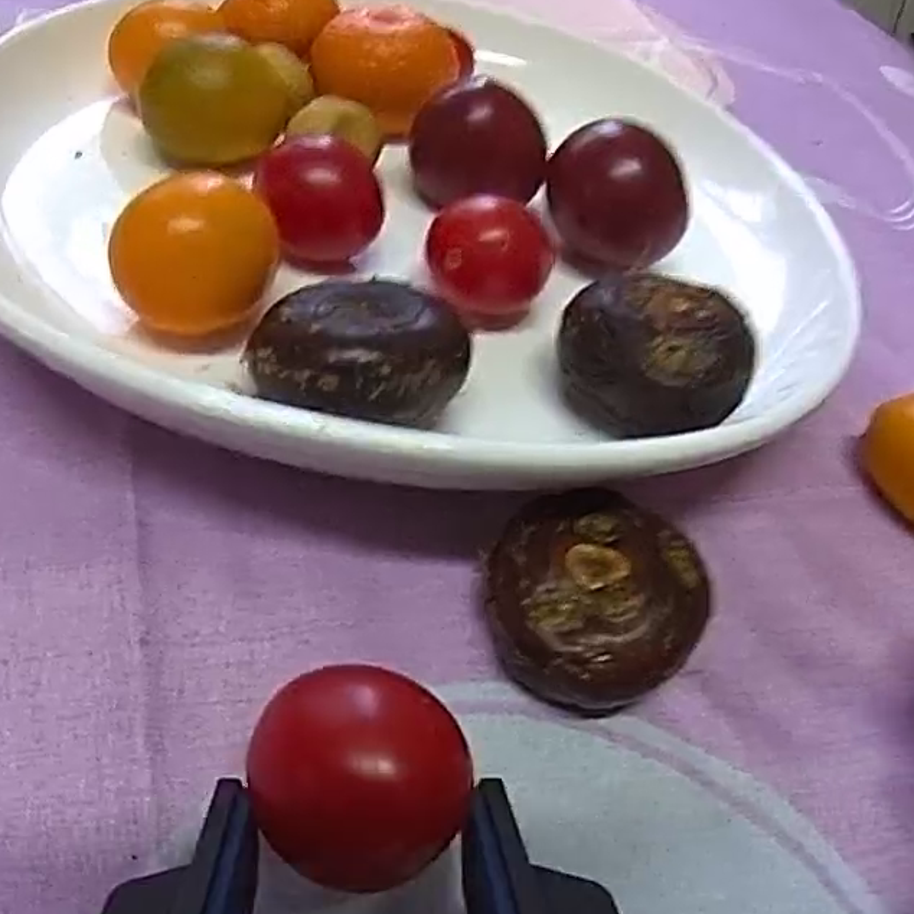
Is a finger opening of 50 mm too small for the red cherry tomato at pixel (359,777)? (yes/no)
no
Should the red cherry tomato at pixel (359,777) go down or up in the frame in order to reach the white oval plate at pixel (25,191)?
up
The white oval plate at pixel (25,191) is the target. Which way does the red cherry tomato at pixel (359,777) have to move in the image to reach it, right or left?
left
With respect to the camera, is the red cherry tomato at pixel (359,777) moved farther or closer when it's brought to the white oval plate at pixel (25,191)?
farther
